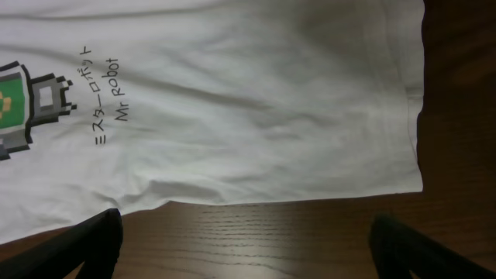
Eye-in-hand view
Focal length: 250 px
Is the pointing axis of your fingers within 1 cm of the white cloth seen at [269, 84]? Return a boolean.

false

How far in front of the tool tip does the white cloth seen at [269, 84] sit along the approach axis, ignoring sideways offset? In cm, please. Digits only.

17.0

